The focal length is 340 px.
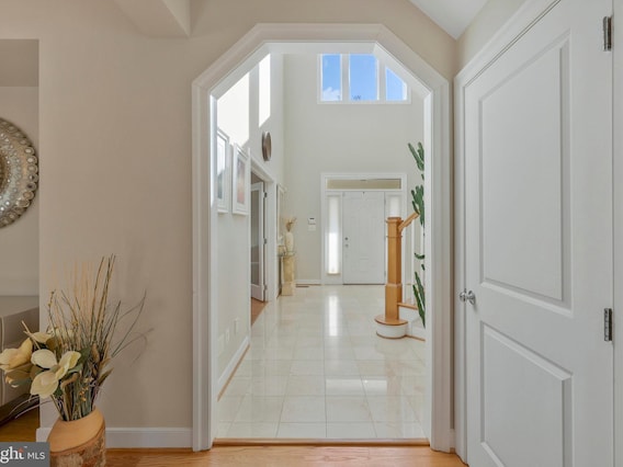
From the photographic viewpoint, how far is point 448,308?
1815mm

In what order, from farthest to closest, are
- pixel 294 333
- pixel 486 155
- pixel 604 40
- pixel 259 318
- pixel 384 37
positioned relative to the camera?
1. pixel 259 318
2. pixel 294 333
3. pixel 384 37
4. pixel 486 155
5. pixel 604 40

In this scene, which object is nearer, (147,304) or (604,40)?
(604,40)

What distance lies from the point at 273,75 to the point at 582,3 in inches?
218

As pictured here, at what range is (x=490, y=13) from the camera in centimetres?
148

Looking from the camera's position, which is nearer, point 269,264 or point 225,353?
point 225,353

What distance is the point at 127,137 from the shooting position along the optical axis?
184 cm

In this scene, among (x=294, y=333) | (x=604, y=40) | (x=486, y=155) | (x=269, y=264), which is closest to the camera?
(x=604, y=40)

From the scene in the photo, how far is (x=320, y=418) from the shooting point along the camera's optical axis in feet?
6.94

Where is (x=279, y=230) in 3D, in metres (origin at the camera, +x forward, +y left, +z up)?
(6.46, 0.60, 0.05)

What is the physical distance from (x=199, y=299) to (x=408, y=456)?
137cm

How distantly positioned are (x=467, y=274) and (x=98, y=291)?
1.91 m

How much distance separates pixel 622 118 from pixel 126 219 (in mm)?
2040

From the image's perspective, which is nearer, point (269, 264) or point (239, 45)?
point (239, 45)

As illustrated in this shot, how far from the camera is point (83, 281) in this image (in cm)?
184

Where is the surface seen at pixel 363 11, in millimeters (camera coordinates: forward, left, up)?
(1797, -276, 1169)

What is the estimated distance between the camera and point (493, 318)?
1467 millimetres

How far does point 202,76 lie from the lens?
180cm

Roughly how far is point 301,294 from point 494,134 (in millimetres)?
5056

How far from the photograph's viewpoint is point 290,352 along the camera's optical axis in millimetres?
3248

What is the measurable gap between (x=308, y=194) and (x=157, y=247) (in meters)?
5.43

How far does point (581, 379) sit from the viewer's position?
990mm

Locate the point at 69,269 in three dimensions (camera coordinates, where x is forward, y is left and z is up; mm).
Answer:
(1849, 1262, -187)
